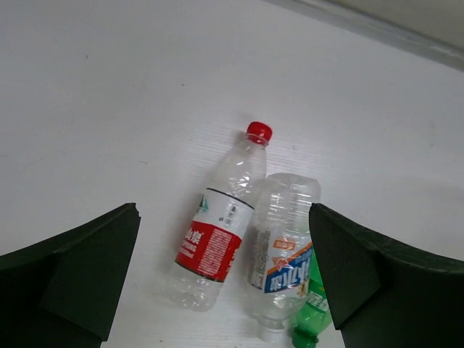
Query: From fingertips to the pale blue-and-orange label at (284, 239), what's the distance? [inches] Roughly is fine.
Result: 7
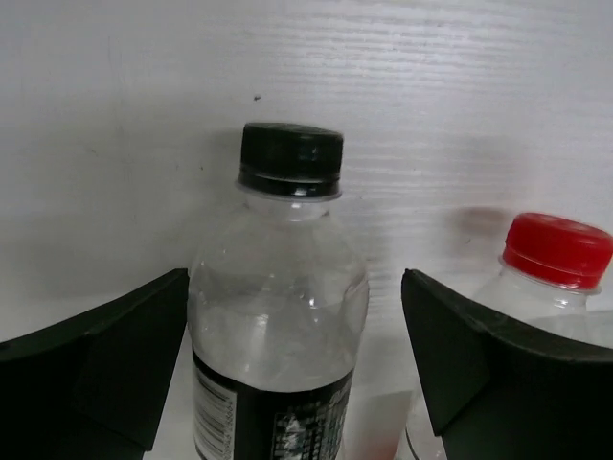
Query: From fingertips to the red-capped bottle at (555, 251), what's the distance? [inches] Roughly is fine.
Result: 4
